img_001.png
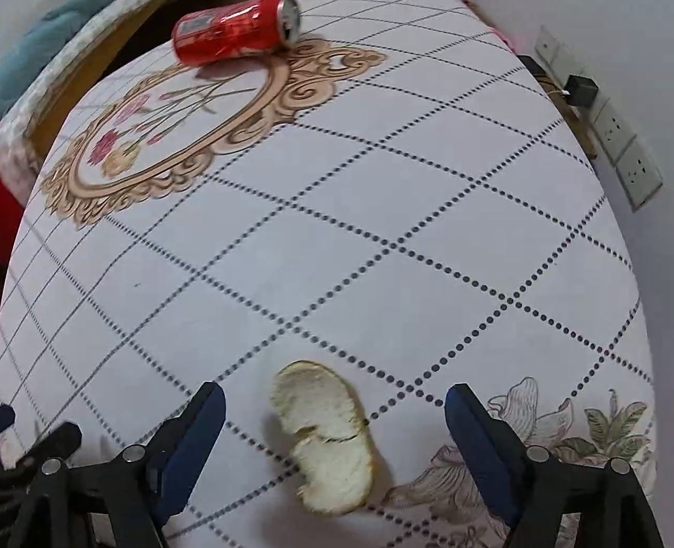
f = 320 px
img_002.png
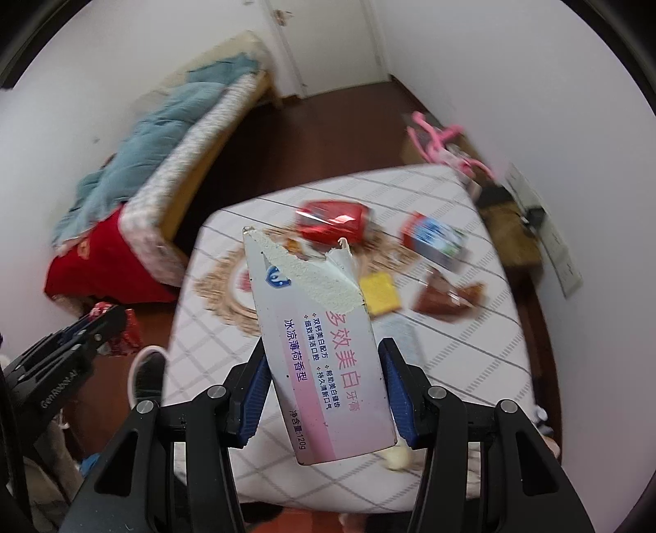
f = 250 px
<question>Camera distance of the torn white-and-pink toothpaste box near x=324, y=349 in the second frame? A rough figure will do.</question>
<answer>~9 centimeters</answer>
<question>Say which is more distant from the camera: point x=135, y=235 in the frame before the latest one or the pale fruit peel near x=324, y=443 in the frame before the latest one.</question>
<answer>Point x=135, y=235 in the frame before the latest one</answer>
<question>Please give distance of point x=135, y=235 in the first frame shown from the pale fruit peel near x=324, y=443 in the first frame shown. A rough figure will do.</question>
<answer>~18 centimeters</answer>
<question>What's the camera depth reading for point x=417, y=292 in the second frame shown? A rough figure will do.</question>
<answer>~32 centimeters</answer>
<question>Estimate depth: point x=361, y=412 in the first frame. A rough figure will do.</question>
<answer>~13 centimeters</answer>
